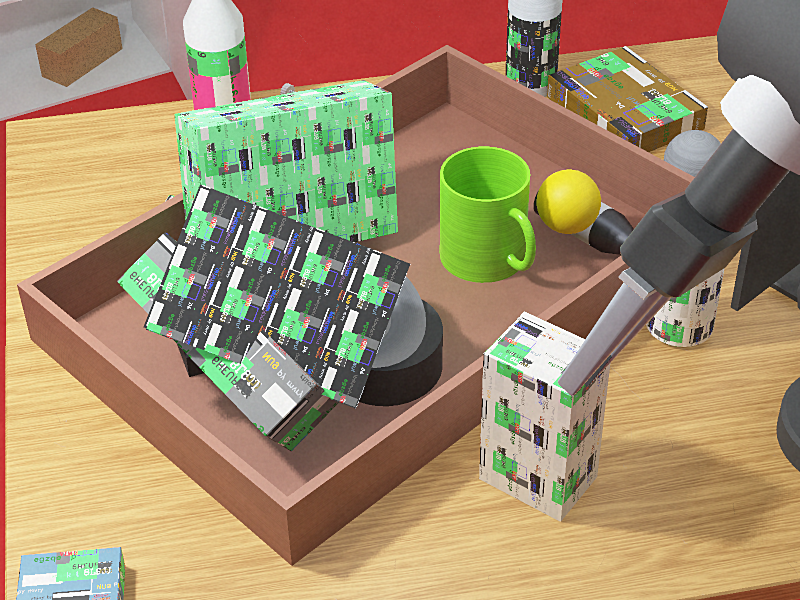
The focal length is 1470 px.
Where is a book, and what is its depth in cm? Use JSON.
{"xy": [277, 291], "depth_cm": 133.2}
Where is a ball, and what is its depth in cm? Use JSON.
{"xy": [568, 201], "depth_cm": 149.7}
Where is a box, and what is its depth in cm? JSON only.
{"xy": [539, 418], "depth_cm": 124.0}
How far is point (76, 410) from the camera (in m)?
1.415
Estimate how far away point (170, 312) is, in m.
1.324
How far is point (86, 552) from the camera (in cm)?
125.5
